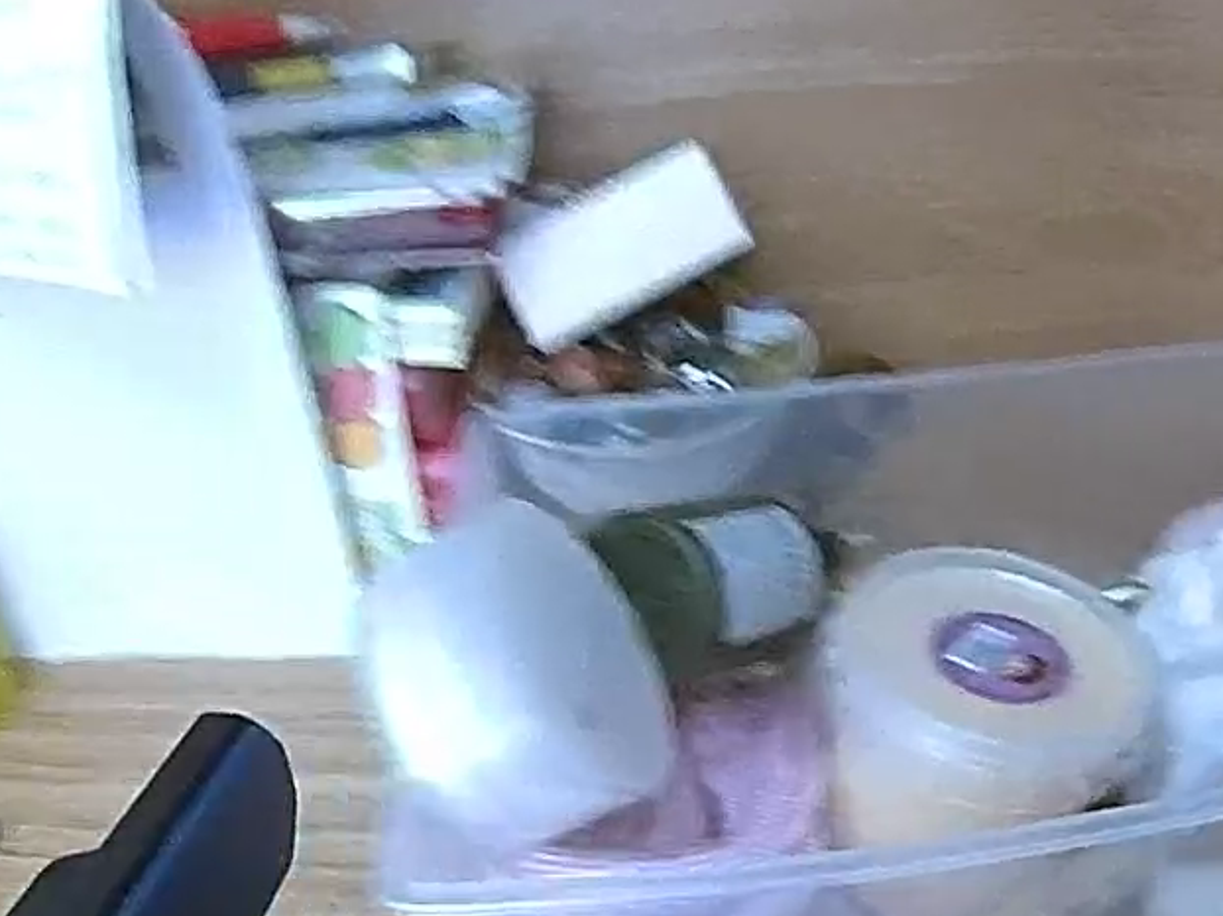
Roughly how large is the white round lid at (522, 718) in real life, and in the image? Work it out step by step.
Physical span ~ 6.0 cm
Edge pixels: (435, 537), (577, 830)
Span in the image = sqrt((577 - 435)**2 + (830 - 537)**2) = 326 px
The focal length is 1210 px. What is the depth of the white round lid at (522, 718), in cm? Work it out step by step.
Depth = focal length * physical span / span in the image = 1210 * 6.0 / 326 = 22.3 cm
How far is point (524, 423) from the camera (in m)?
0.316
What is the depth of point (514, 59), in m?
0.390
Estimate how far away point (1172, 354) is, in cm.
32.7
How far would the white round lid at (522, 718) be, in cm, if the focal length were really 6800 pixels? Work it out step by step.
Depth = focal length * physical span / span in the image = 6800 * 6.0 / 326 = 125.2 cm
